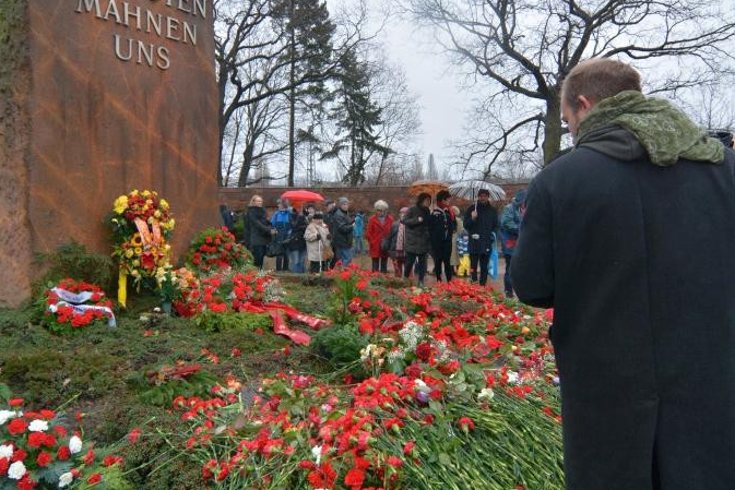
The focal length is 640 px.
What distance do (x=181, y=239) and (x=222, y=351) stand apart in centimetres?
231

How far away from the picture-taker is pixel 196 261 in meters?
6.37

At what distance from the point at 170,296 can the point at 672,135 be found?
190 inches

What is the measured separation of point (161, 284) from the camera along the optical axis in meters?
5.68

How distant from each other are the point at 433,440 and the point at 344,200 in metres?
10.4

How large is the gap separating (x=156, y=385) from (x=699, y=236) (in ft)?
9.61

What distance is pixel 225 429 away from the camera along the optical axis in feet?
9.19

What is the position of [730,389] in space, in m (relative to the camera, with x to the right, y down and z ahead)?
(0.94, 0.37, 1.63)

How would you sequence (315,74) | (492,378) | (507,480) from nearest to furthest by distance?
(507,480) → (492,378) → (315,74)

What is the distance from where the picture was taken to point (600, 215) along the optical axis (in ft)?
5.27

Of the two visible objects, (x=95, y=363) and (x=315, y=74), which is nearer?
(x=95, y=363)

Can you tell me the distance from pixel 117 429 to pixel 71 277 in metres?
2.55

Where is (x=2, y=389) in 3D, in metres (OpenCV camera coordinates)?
(-1.91, 0.75, 3.47)

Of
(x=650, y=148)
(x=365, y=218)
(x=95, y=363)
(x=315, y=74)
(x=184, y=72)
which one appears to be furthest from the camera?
(x=315, y=74)

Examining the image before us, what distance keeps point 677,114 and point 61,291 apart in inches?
178

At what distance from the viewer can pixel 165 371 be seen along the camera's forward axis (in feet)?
11.9

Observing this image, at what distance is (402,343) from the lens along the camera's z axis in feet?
12.8

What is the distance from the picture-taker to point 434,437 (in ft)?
8.50

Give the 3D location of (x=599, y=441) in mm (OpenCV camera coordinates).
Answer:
(594, 502, 1634)

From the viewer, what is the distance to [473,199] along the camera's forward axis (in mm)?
16678

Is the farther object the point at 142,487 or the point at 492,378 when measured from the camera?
the point at 492,378

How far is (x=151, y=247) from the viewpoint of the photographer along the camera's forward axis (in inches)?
223
